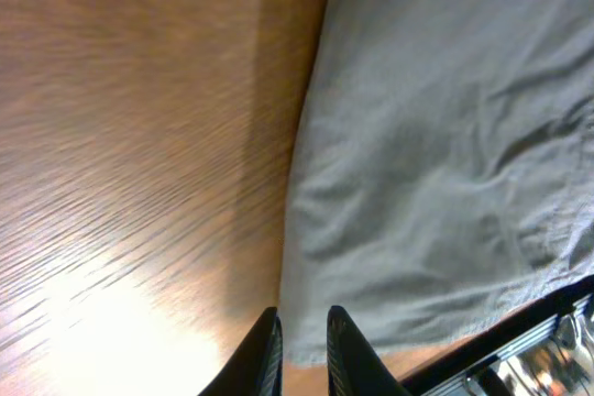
Estimate how far the grey garment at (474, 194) sits to the left or right of the gripper tips. About 9.1 centimeters right.
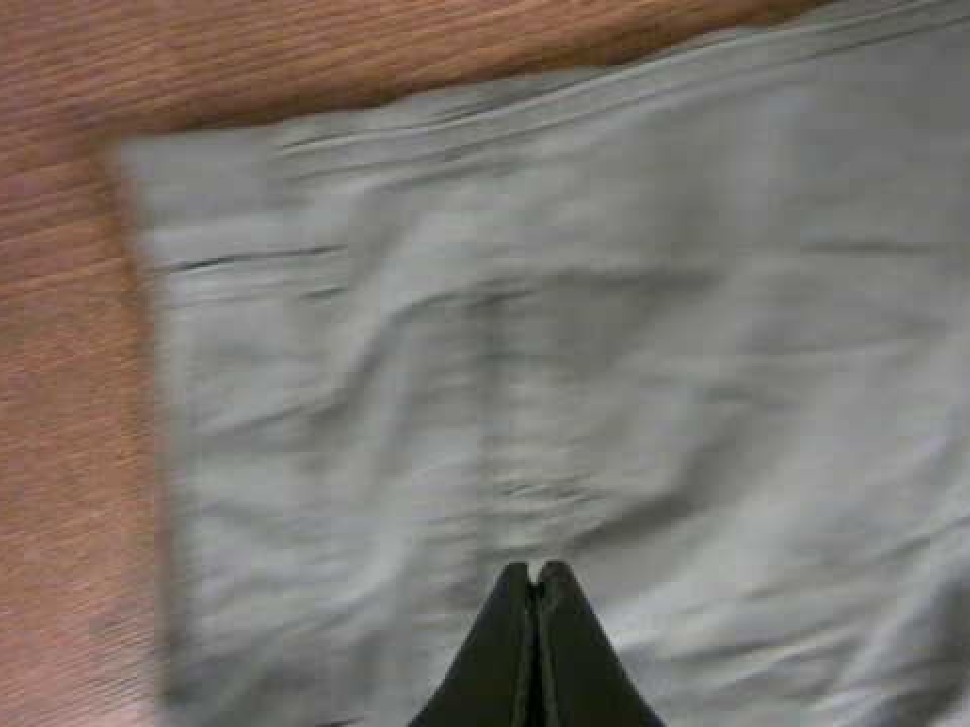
Estimate how far the grey garment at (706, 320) sits to the left or right of the gripper tips. About 5.9 centimeters right.
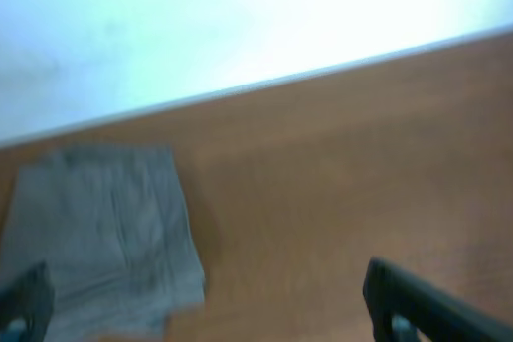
Estimate how far the grey garment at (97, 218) sits to the left or right of the gripper tips. About 16.0 centimeters left.
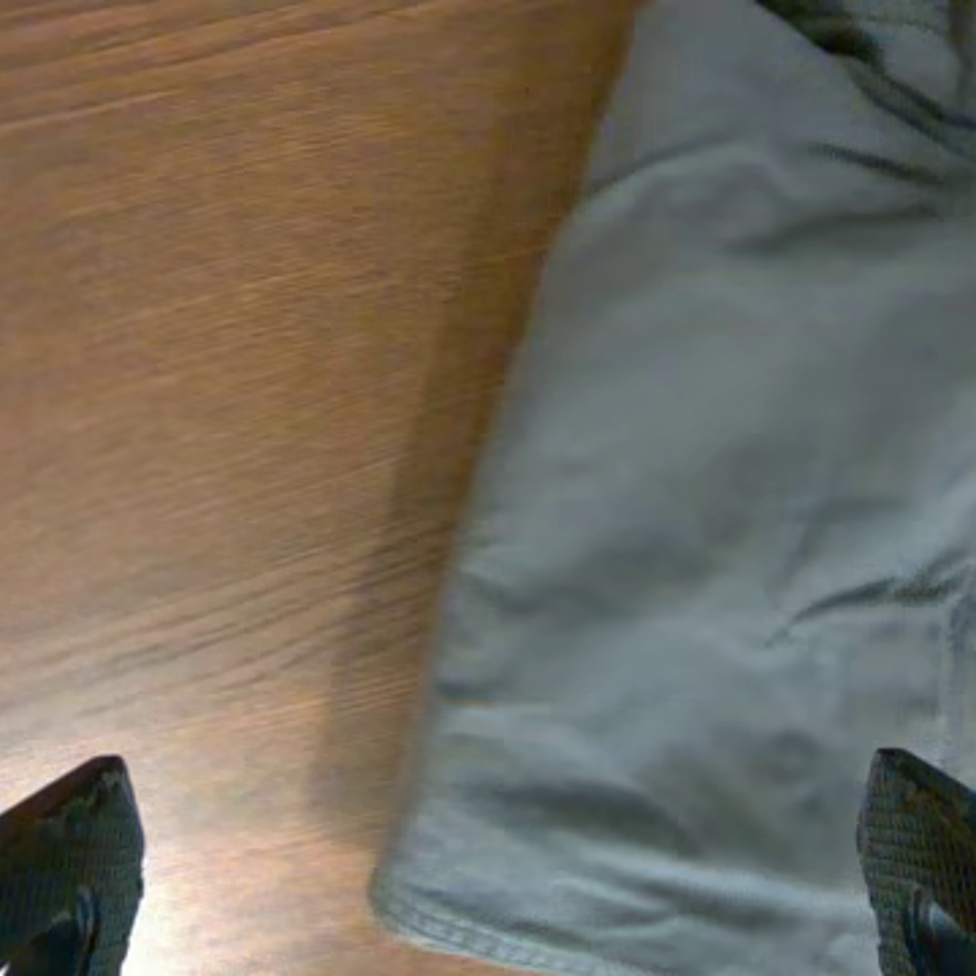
Estimate how far the grey garment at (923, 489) sits to the left or right of the gripper tips. About 13.0 centimeters right.
